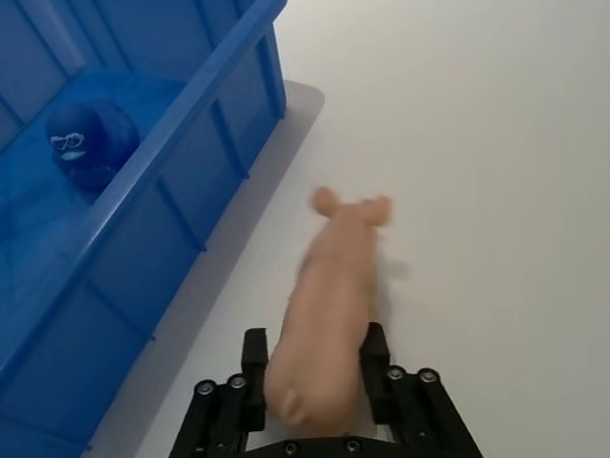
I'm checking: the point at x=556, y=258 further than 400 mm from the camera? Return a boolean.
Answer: false
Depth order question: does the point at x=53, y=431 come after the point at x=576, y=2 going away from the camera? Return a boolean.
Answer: false
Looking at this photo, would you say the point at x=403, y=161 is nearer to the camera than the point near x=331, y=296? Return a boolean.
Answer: false
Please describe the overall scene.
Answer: A black gripper at the bottom of the view is positioned around a toy pig on a pale, plain surface. To the left stands a blue plastic bin containing a blue rubber duck.
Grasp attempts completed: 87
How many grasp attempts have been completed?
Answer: 87 grasp attempts.
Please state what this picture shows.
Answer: The picture shows a toy pig between the jaws of a black gripper, beside a blue bin with a blue rubber duck inside.
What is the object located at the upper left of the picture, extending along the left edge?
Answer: It is a plastic bin with ribbed sides.
